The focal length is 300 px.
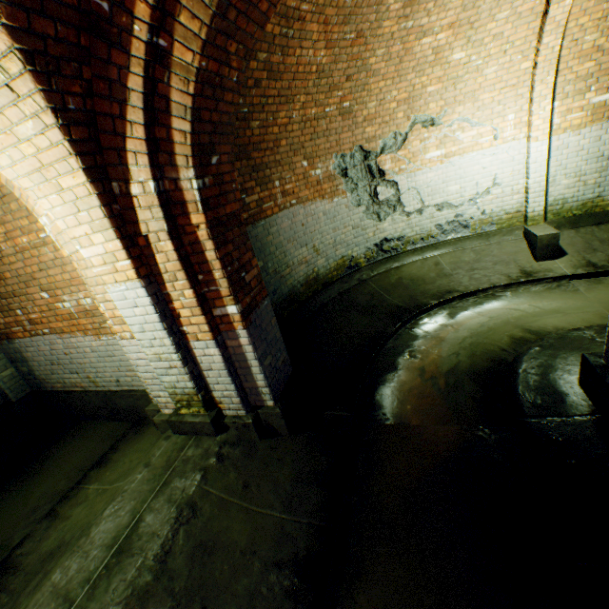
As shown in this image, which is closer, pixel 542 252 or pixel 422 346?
pixel 422 346

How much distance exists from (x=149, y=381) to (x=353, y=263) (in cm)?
441

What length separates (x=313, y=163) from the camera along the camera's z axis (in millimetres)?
5359

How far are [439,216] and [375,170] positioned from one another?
5.75ft

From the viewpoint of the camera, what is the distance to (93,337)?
4.28 metres

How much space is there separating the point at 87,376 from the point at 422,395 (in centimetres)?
498

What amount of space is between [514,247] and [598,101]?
8.69 feet

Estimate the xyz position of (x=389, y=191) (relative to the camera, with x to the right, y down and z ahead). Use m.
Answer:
(1.74, -2.31, 6.24)

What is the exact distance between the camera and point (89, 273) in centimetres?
310

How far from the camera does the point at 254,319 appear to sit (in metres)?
3.24

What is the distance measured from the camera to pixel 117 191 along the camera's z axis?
2.52 metres

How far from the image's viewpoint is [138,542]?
2.52m

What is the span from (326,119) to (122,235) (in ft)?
13.4

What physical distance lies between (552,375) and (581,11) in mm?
5495

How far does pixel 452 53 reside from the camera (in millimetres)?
5035

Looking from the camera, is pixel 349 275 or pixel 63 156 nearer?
pixel 63 156

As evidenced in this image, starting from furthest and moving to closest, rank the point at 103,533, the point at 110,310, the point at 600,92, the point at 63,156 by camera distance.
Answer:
the point at 600,92, the point at 110,310, the point at 103,533, the point at 63,156

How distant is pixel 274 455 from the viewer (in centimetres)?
329

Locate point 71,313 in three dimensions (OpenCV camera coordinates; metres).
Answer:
(-3.19, 0.12, 4.17)

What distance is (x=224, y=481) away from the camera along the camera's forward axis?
9.75ft

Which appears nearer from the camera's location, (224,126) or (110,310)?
(224,126)

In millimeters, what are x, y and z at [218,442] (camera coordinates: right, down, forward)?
(-934, 1502, 3303)

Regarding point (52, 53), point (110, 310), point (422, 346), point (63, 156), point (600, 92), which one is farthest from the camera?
point (600, 92)
